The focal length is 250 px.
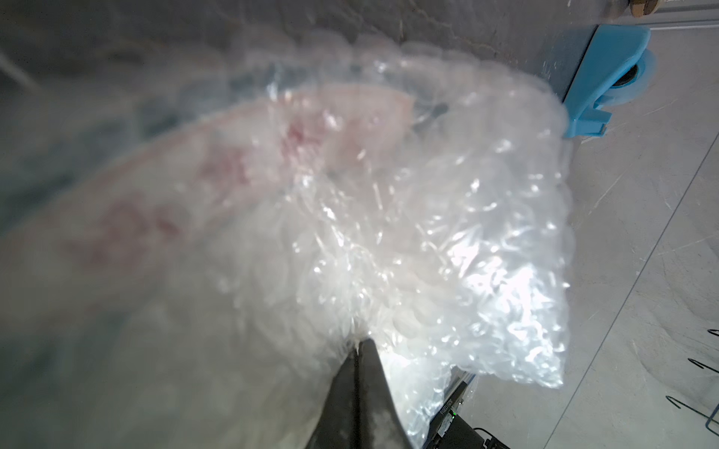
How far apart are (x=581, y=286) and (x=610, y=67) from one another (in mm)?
515

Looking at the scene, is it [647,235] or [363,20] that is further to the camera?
[647,235]

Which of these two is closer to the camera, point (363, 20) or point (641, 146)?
point (363, 20)

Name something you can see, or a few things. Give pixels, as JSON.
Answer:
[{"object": "plate", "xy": [233, 166]}]

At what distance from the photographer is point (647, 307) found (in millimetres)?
508

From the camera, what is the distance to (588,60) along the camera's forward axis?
246mm

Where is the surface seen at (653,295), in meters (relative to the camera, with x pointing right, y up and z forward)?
(0.592, -0.146, 0.502)

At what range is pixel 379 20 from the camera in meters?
0.066

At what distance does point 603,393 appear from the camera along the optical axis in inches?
21.22

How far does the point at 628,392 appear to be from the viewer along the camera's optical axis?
518 mm

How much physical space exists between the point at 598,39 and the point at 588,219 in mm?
456

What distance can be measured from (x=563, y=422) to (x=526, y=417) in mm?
73

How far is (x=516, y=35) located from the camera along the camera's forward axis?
12.6cm

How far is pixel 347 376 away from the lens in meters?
0.076

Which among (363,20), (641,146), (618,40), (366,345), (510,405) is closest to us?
(363,20)

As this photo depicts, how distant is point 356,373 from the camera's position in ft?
0.258

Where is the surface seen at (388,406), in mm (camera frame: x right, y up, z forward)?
(8, -46, 66)

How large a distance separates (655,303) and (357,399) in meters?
0.743
